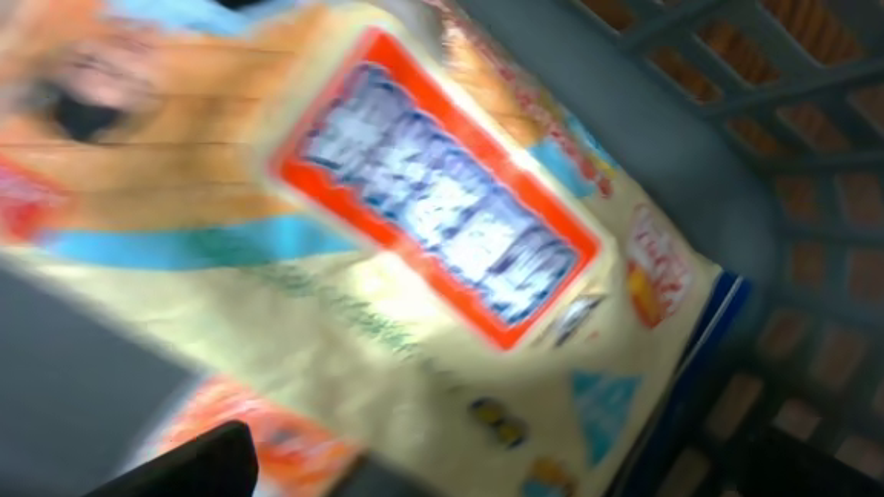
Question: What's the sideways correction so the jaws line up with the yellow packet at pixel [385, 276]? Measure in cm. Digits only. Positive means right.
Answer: -3.0

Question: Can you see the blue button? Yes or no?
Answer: no

